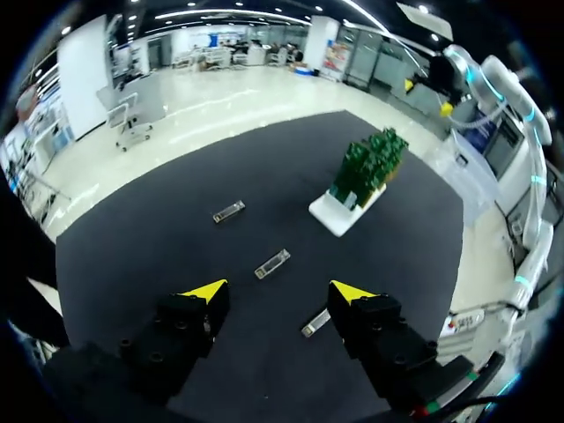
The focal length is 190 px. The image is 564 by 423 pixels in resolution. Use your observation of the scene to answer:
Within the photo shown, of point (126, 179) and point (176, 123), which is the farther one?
point (176, 123)

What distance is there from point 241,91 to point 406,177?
3595 mm

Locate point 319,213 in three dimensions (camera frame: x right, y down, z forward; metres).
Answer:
(0.064, -0.002, 0.333)

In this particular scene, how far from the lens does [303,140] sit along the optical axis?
49.3 cm

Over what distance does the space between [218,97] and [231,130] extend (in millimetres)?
1437

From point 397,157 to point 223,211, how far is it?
1.040 feet

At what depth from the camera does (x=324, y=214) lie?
0.33 m

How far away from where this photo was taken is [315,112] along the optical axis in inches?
102.48

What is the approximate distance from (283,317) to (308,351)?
60 mm

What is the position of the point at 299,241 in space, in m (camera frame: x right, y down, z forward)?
(0.024, 0.044, 0.296)

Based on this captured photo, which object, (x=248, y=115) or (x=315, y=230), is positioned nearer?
(x=315, y=230)

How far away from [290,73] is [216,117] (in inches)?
159.84

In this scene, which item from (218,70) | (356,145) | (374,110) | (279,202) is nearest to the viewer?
(356,145)

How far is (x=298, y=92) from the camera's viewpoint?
3.20m

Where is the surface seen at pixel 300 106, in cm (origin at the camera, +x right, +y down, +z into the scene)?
(28.3, -180.0, 269.8)

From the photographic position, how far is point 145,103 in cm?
168.0

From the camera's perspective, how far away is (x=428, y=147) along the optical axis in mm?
2802

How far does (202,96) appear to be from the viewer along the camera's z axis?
2713mm

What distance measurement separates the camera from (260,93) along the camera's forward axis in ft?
9.60

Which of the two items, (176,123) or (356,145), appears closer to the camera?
(356,145)

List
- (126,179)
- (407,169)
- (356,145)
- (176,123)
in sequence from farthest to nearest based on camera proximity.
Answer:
(176,123), (126,179), (407,169), (356,145)

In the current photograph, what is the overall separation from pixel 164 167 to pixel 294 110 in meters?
2.69

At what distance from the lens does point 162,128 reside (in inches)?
75.91
